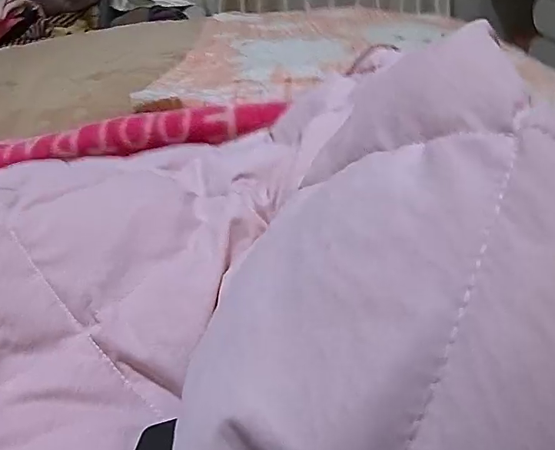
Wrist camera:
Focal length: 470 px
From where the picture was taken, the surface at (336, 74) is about 72.4 cm away.
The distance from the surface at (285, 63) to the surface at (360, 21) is 56.4 cm.
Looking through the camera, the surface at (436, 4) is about 230.7 cm away.
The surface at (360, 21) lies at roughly 122.3 cm from the camera.
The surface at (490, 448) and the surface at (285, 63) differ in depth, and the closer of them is the surface at (490, 448).
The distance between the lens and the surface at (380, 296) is 6.1 cm.
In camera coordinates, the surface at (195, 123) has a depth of 45.8 cm.
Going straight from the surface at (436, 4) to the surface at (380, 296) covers 270.6 cm.
